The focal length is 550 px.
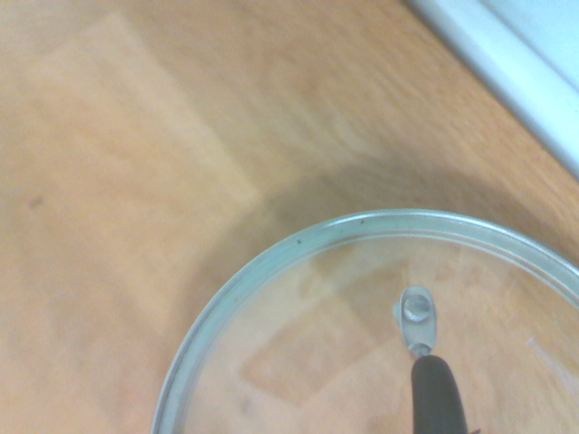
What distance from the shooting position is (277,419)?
0.208 meters

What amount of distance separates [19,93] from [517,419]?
253 mm

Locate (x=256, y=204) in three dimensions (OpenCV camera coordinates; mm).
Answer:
(-14, -3, 231)

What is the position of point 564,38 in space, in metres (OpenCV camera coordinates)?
(0.119, -0.076, 0.241)

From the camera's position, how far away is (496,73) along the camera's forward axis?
0.239m

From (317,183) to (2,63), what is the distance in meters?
0.165

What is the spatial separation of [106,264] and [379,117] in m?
0.132

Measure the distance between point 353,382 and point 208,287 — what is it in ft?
0.224

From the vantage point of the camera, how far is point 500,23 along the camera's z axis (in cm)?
24.6

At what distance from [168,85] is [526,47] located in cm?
15.9

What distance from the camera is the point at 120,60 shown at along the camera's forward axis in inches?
10.16

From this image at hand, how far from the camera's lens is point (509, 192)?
220 millimetres

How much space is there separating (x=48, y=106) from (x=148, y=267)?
0.305ft

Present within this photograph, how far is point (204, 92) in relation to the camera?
24.8cm

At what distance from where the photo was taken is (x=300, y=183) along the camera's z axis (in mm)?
231

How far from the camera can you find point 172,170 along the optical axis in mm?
240

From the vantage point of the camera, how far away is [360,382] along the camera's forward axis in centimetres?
20.8

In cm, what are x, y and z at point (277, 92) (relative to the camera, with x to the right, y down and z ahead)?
(-0.6, -5.3, 24.3)
